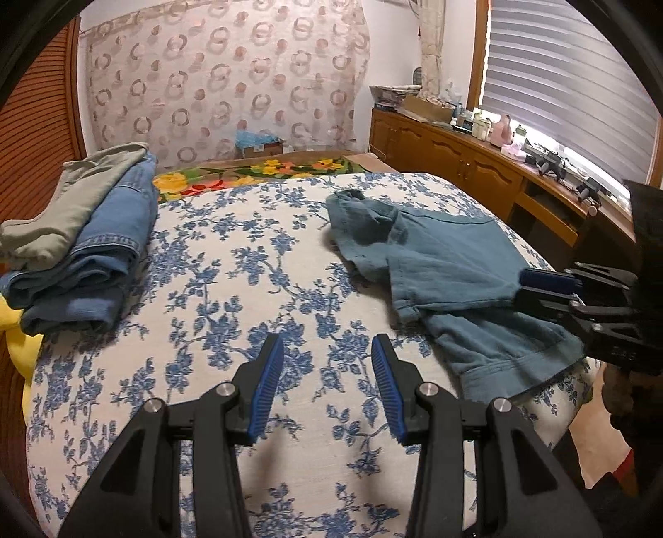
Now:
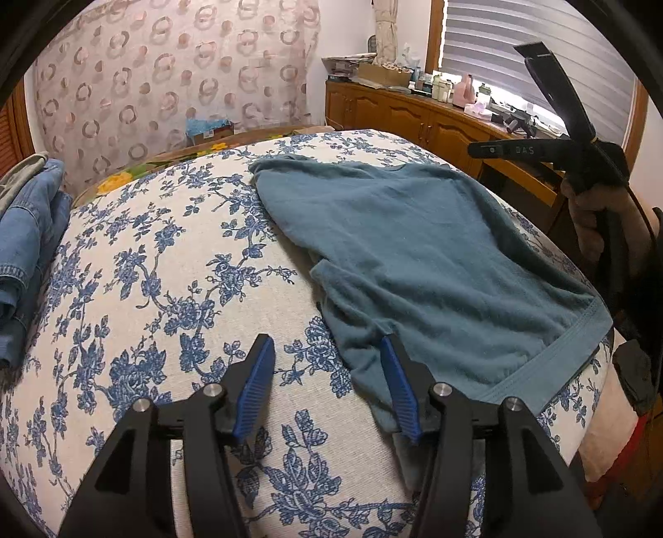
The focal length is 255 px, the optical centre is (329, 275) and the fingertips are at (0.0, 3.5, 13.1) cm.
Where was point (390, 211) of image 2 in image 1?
[444, 249]
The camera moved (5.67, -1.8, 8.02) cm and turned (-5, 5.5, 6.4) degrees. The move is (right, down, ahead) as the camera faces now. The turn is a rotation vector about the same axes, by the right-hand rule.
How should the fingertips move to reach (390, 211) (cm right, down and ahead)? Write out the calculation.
Match in image 1: (444, 249)
Lens distortion: too large to triangulate
Depth ~ 19.6 cm
Right of the camera ~ 4.9 cm
Down from the camera ~ -5.1 cm
Offset = (right, down, depth) - fingertips = (4.9, -5.1, 19.6) - (0.0, 3.5, 13.1) = (4.9, -8.6, 6.5) cm
Between the fingers? no
